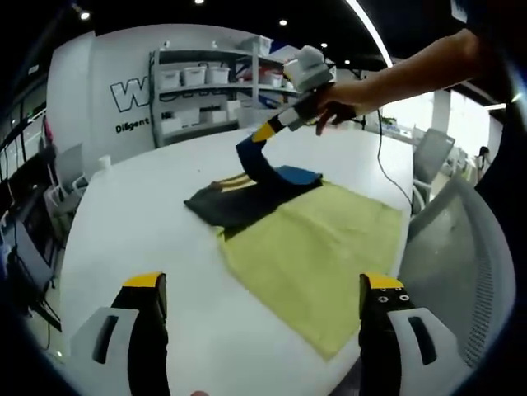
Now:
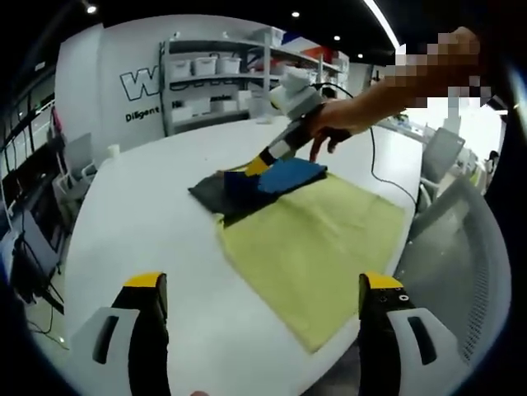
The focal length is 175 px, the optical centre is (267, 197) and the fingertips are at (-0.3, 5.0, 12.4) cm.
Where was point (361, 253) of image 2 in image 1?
[364, 258]
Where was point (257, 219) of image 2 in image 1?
[257, 229]
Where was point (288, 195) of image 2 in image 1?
[287, 203]
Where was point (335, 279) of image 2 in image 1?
[340, 285]
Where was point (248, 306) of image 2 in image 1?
[252, 314]
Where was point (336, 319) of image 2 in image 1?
[344, 327]
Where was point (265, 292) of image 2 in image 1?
[270, 301]
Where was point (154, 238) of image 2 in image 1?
[151, 253]
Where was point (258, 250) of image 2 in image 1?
[261, 261]
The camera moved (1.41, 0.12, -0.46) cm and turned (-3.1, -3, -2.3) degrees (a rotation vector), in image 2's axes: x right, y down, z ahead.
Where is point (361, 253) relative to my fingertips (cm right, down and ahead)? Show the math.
Match in image 1: (364, 258)
Lens distortion: too large to triangulate
Depth by eye ≈ 23.8 cm
Right of the camera ≈ 15.0 cm
Down from the camera ≈ 8.8 cm
Offset = (right, down, depth) - fingertips = (15.0, 8.8, 23.8) - (-0.3, 5.0, 12.4) = (15.3, 3.8, 11.4) cm
Between the fingers? no
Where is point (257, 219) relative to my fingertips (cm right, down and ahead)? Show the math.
Match in image 1: (257, 229)
Lens distortion: small
With the camera's turn undone = (257, 229) rotated by (3.1, 3, 2.3) degrees = (265, 219)
Parallax in x = 265 - 257 = 8 px, too small to triangulate
Depth by eye ≈ 30.9 cm
Right of the camera = (x - centre x) · depth / focal length = (257 - 267) · 30.9 / 175 = -1.8 cm
Down from the camera = (y - centre y) · depth / focal length = (219 - 197) · 30.9 / 175 = 3.9 cm
Offset = (right, down, depth) - fingertips = (-1.8, 3.9, 30.9) - (-0.3, 5.0, 12.4) = (-1.5, -1.1, 18.5) cm
Between the fingers? no
